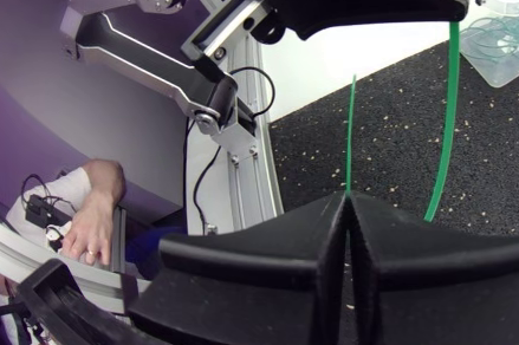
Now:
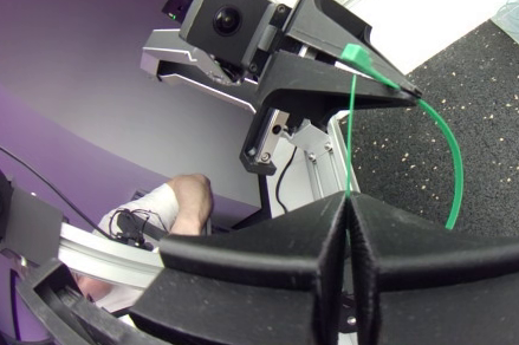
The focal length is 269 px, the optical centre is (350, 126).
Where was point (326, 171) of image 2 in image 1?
[248, 178]
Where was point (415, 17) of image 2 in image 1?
[369, 27]
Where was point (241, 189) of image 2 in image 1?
[161, 184]
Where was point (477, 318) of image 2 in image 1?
on the gripper
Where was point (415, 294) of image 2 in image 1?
on the gripper
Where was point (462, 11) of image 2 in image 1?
[420, 29]
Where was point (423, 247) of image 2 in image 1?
on the gripper
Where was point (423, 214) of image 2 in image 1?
hidden
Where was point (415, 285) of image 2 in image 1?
on the gripper
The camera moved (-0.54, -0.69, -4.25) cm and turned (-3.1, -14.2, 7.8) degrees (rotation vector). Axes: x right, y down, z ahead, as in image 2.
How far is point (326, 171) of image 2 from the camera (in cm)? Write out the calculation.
Match in image 1: (248, 178)
Lens distortion: too large to triangulate
Depth: about 47.4 cm
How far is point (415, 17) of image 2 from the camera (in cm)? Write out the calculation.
Match in image 1: (369, 27)
Lens distortion: too large to triangulate
Depth: about 55.0 cm
